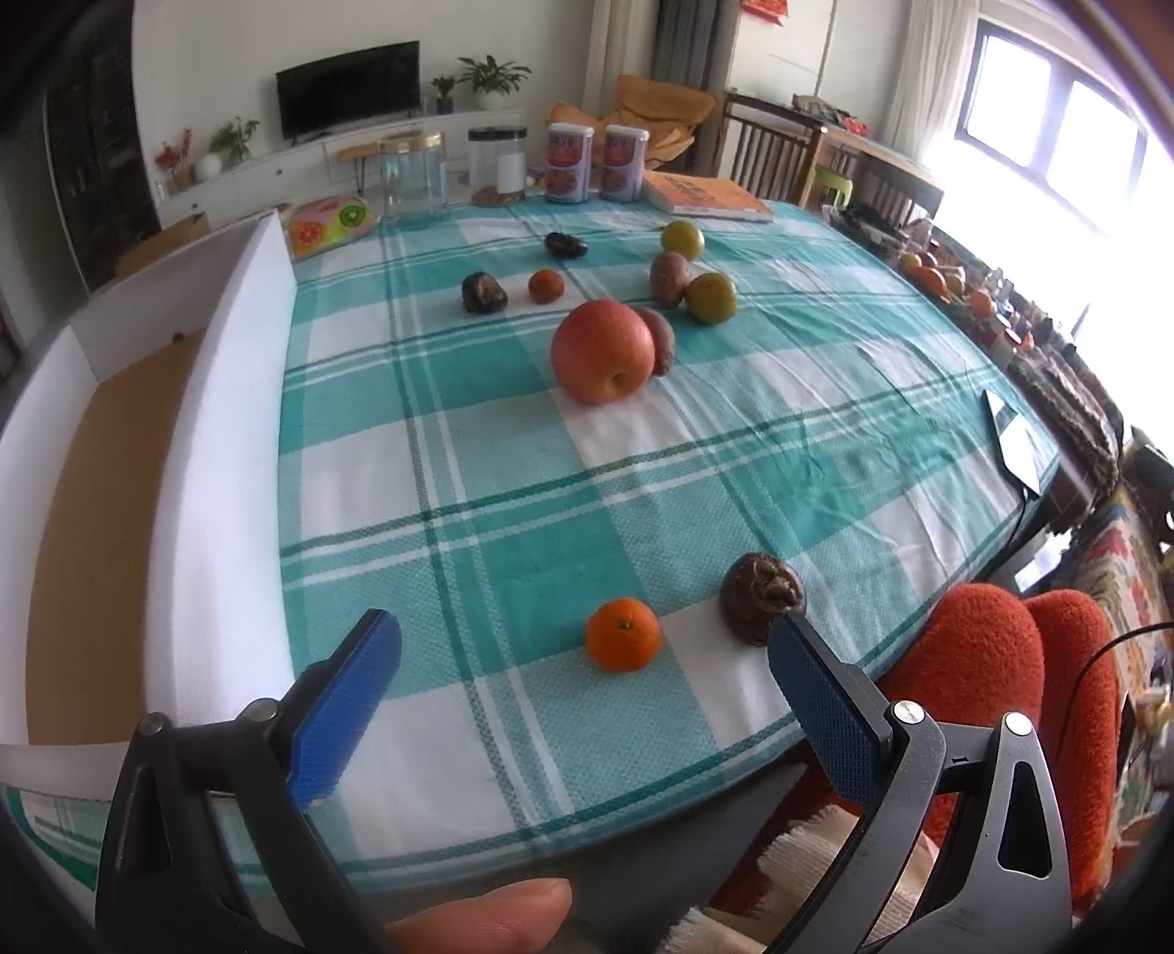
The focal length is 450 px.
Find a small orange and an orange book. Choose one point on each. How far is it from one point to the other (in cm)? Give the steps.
Small orange: pixel (621, 630), depth ≈ 19.2 cm
Orange book: pixel (674, 194), depth ≈ 57.6 cm
Gap in the image plane ≈ 52.3 cm
Depth gap = 57.6 − 19.2 = 38.4 cm
Straight-line distance = √(gap in the image plane² + depth gap²) = √(52.3² + 38.4²) = 64.9 cm
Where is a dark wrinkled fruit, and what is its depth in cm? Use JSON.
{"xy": [483, 296], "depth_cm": 35.4}
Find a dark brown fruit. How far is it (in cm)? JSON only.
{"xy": [662, 332], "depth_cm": 31.3}
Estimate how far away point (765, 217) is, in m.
0.605
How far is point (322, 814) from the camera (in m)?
0.142
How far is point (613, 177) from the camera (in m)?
0.559
